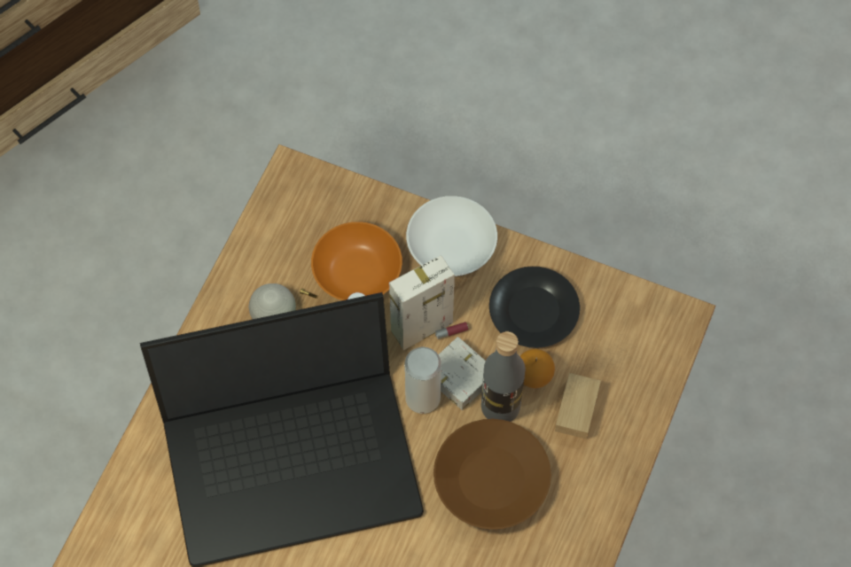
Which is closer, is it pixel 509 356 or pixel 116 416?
pixel 509 356

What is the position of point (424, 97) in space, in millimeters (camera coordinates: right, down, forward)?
(-3, -397, 3855)

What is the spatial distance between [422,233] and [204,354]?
17.79 inches

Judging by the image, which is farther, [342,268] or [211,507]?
[342,268]

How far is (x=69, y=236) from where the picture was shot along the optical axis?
12.140 ft

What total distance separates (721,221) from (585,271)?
3.156 feet

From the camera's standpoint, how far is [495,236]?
9.267ft

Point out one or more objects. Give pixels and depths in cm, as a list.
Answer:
- block (577, 406): 270.4 cm
- box (461, 373): 272.2 cm

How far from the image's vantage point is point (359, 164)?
378.0cm

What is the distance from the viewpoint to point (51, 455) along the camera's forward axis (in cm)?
348.4

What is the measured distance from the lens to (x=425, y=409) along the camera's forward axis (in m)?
2.707

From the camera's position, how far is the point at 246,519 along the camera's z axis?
2.636 m

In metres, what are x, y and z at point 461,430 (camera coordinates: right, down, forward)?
(0.054, 0.219, 2.689)

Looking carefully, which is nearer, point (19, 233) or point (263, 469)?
point (263, 469)

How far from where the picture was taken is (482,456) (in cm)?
269.0

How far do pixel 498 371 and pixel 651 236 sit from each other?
3.953 feet

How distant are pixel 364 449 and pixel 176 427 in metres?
0.285

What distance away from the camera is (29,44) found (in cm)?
374.9
